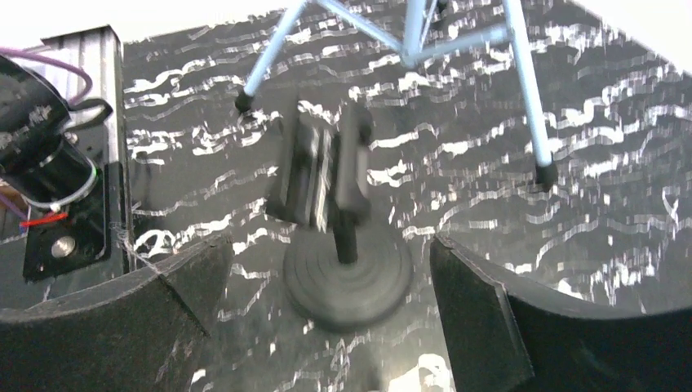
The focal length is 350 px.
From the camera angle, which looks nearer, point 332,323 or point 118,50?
point 332,323

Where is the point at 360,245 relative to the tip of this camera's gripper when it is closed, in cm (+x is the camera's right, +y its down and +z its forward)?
(2.0, 2.4, 17.7)

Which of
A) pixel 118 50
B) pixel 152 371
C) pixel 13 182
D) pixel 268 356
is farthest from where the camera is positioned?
pixel 118 50

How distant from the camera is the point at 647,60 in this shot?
48.3 cm

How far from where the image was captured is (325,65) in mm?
486

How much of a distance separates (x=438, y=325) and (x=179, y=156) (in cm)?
32.0

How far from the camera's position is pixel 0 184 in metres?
0.346

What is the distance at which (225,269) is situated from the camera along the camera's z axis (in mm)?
144

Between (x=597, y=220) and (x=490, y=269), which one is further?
(x=597, y=220)

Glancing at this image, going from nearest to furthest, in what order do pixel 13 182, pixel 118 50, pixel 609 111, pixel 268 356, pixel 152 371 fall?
1. pixel 152 371
2. pixel 268 356
3. pixel 13 182
4. pixel 609 111
5. pixel 118 50

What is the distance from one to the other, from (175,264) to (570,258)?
12.97 inches

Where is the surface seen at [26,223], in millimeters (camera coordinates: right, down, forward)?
(-307, 23, 335)

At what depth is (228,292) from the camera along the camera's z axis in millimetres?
302

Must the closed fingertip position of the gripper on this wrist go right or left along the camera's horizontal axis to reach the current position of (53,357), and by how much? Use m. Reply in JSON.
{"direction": "left", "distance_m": 0.041}

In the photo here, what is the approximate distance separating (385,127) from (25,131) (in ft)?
1.081

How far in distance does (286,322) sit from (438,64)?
1.272 ft

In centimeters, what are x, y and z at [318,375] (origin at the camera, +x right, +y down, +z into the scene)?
(-2.1, 13.1, 26.4)

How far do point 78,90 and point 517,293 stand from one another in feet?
1.854

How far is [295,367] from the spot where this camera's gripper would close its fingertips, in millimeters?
164

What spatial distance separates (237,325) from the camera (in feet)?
0.940

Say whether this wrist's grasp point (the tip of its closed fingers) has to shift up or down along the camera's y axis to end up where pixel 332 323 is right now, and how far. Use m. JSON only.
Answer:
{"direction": "down", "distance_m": 0.082}

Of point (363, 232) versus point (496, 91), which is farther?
point (496, 91)

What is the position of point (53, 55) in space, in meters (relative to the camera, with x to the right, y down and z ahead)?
(-0.434, -0.214, 0.518)

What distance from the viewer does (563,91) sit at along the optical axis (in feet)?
1.464

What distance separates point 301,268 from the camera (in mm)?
314

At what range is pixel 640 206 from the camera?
345 millimetres

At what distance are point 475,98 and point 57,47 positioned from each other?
0.612 m
